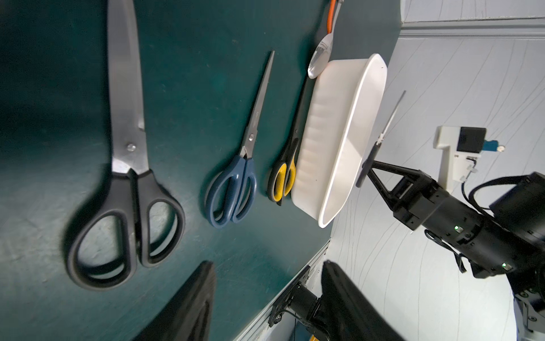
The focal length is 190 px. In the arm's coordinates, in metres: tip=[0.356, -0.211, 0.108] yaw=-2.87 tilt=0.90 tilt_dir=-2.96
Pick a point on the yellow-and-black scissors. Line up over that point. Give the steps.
Yellow-and-black scissors: pixel (282, 173)
Going straight down, the gripper lands at: (176, 197)
Offset right in the picture ≈ 0.136 m
Offset up in the picture ≈ -0.047 m (as if seen from straight overhead; perspective puts the point's pixel above the landing spot)
Picture right, in the arm's axes = (cos(yaw), sin(yaw)) = (cos(-2.87), sin(-2.87)) = (-0.963, -0.268)
Picture up, in the arm's axes = (-sin(yaw), cos(yaw)) = (0.268, -0.963)
Move = offset right · picture right + offset up · picture up = 0.136 · (-0.963, -0.268) + (-0.047) · (0.268, -0.963) = (-0.144, 0.009) m
Goal = tip + move = (0.356, -0.211) + (-0.144, 0.009) = (0.212, -0.202) m
Length of the move = √((-0.144)² + 0.009²) = 0.144 m
Lined up already (within 0.02 m)? 0.144 ≥ 0.02, so no
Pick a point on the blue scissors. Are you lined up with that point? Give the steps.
Blue scissors: pixel (237, 174)
Going straight down, the gripper lands at: (176, 197)
Offset right in the picture ≈ 0.058 m
Offset up in the picture ≈ -0.009 m (as if seen from straight overhead; perspective puts the point's pixel above the landing spot)
Picture right, in the arm's axes = (cos(yaw), sin(yaw)) = (cos(-2.87), sin(-2.87)) = (-0.963, -0.268)
Picture up, in the arm's axes = (-sin(yaw), cos(yaw)) = (0.268, -0.963)
Move = offset right · picture right + offset up · picture up = 0.058 · (-0.963, -0.268) + (-0.009) · (0.268, -0.963) = (-0.058, -0.007) m
Goal = tip + move = (0.356, -0.211) + (-0.058, -0.007) = (0.298, -0.218) m
Length of the move = √((-0.058)² + (-0.007)²) = 0.058 m
Lined up (within 0.02 m)? 0.058 ≥ 0.02, so no
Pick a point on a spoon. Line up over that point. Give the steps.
Spoon: pixel (322, 52)
Going straight down, the gripper lands at: (176, 197)
Offset right in the picture ≈ 0.205 m
Offset up in the picture ≈ 0.084 m
Picture right, in the arm's axes = (cos(yaw), sin(yaw)) = (cos(-2.87), sin(-2.87)) = (-0.963, -0.268)
Picture up, in the arm's axes = (-sin(yaw), cos(yaw)) = (0.268, -0.963)
Move = offset right · picture right + offset up · picture up = 0.205 · (-0.963, -0.268) + 0.084 · (0.268, -0.963) = (-0.175, -0.136) m
Goal = tip + move = (0.356, -0.211) + (-0.175, -0.136) = (0.181, -0.347) m
Length of the move = √((-0.175)² + (-0.136)²) = 0.222 m
Lined up already (within 0.02 m)? 0.222 ≥ 0.02, so no
